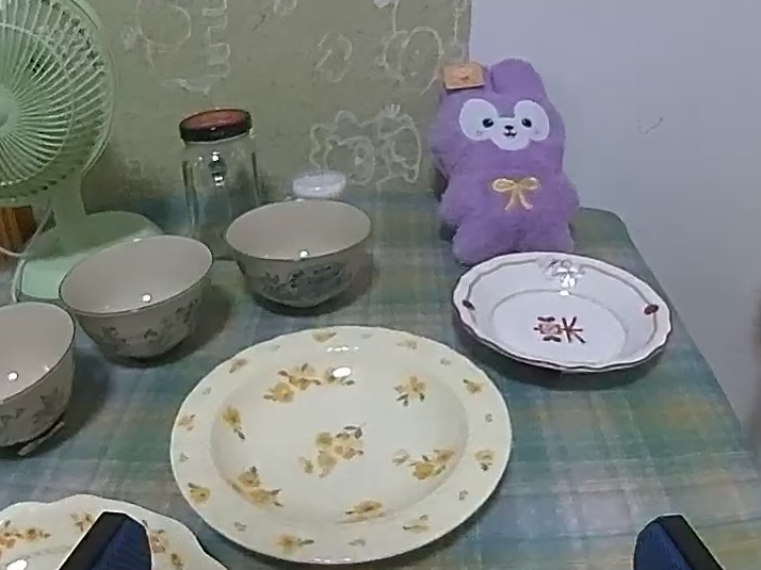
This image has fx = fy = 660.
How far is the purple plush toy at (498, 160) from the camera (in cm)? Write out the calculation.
True size ≈ 12.1 cm
Opposite edges: (440, 168), (562, 152)
Apparent size = sqrt((562 - 440)^2 + (168 - 152)^2) = 123 px
Depth = focal length * true size / apparent size = 660 * 12.1 / 123 = 64.9 cm
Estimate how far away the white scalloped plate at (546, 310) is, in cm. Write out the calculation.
True size ≈ 17.3 cm
Opposite edges: (454, 303), (670, 321)
Apparent size = sqrt((670 - 454)^2 + (321 - 303)^2) = 217 px
Depth = focal length * true size / apparent size = 660 * 17.3 / 217 = 52.6 cm
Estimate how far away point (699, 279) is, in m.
0.798
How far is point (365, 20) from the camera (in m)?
0.635
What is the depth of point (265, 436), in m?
0.415
